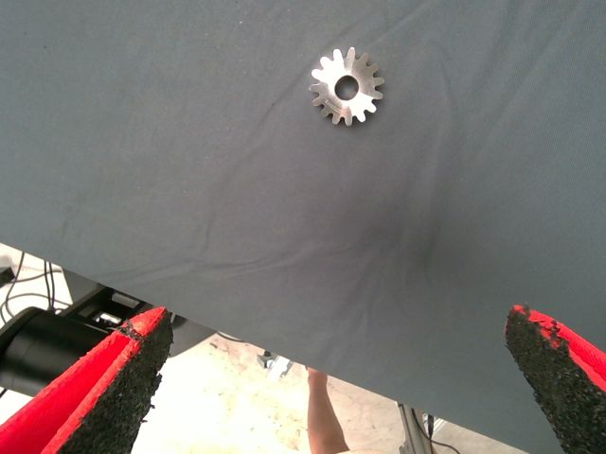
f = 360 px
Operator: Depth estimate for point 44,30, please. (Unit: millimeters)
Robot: 265 millimeters
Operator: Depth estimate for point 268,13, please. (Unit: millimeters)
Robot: 257 millimeters
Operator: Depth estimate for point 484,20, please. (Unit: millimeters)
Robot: 258 millimeters
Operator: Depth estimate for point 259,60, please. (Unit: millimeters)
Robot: 270 millimeters
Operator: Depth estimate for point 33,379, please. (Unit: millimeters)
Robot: 557 millimeters
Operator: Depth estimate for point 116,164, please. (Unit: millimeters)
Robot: 302 millimeters
